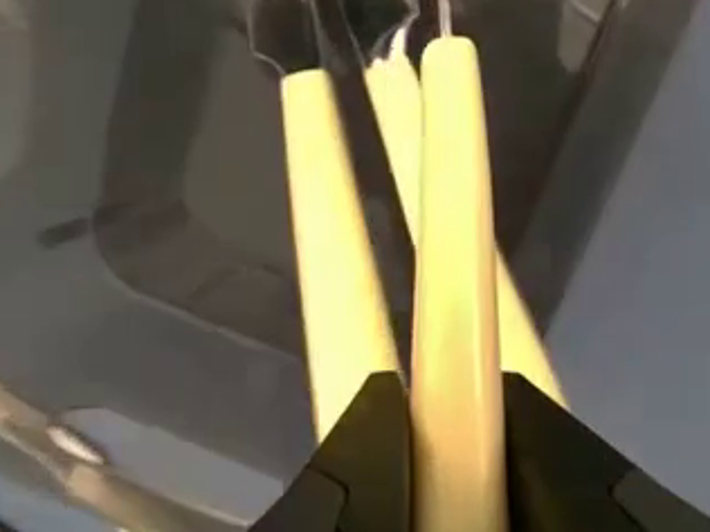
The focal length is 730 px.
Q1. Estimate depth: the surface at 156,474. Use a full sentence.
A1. From the look of it, the surface at 156,474 is 24.8 cm from the camera.

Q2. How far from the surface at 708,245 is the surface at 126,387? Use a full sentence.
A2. The straight-line distance between the surface at 126,387 and the surface at 708,245 is 18.1 cm.

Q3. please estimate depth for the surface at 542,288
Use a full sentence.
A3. The surface at 542,288 sits 20.2 cm from the camera.

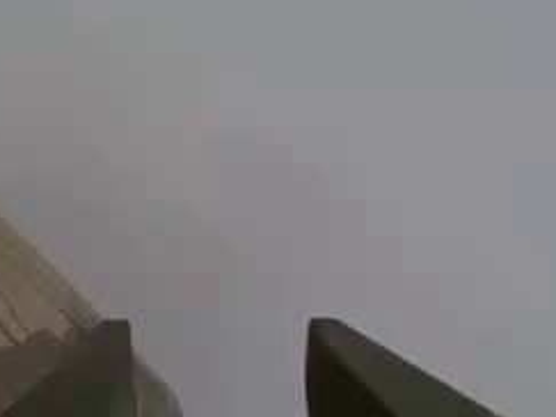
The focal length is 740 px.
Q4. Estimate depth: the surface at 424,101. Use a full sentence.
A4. From the look of it, the surface at 424,101 is 29.1 cm from the camera.

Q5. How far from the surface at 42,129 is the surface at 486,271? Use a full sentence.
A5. The straight-line distance between the surface at 486,271 and the surface at 42,129 is 16.9 cm.

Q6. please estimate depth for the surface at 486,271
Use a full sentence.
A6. The surface at 486,271 sits 28.6 cm from the camera.

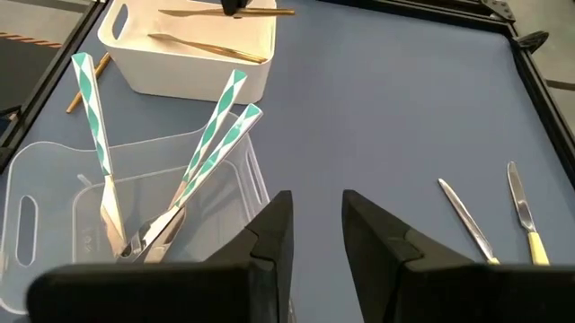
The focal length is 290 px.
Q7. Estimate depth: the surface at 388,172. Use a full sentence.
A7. From the look of it, the surface at 388,172 is 38.4 cm from the camera.

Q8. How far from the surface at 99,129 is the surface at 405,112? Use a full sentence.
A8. The straight-line distance between the surface at 405,112 and the surface at 99,129 is 39.8 cm.

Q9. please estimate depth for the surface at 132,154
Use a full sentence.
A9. The surface at 132,154 sits 33.2 cm from the camera.

